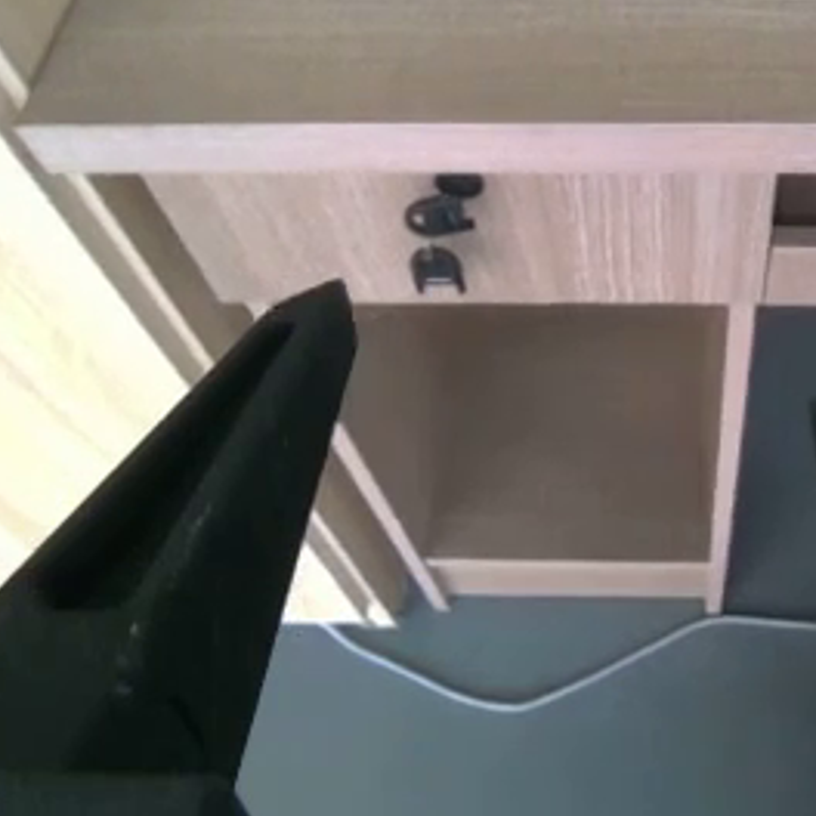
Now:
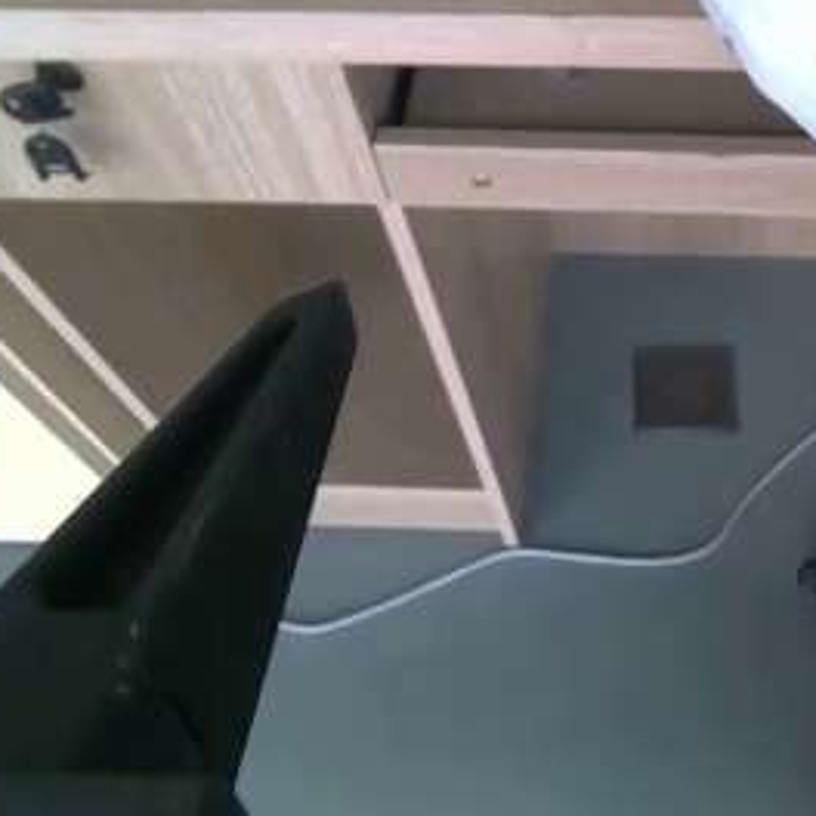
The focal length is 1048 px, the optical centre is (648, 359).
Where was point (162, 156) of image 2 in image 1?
[532, 261]
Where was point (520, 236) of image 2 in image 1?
hidden
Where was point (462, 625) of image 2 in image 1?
[671, 701]
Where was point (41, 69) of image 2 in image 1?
[441, 180]
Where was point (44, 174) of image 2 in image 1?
[422, 286]
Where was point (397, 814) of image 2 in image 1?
out of view
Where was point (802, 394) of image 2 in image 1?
out of view
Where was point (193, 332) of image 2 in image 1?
[410, 407]
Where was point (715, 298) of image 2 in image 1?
out of view
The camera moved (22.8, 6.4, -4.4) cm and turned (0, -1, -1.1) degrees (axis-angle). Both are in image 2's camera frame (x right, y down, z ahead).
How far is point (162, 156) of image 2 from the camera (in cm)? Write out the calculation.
Same point in image 1: (532, 261)
Lens distortion: small
With the camera's turn undone = (532, 261) rotated by (0, 1, 1.1) degrees = (552, 259)
Shift in x = 552 - 162 = 390 px
Pixels from centre = 552 - 648 = -96 px
Depth = (focal length · move right - pixels from centre · move ahead) / shift = (1048 · 22.8 - (-96) · (-4.4)) / 390 = (23894.4 - 422.4) / 390 = 23472 / 390 = 60.2 cm
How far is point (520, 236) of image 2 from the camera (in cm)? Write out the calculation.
Same point in image 1: hidden, so can't triangulate
Estimated depth ≈ 107.2 cm
